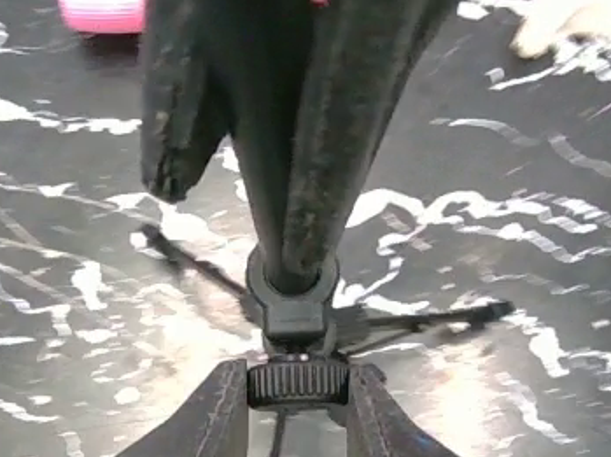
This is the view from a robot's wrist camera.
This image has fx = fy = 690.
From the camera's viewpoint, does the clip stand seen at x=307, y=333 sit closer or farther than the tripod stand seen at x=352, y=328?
Closer.
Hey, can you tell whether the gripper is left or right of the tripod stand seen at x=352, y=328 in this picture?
Left.
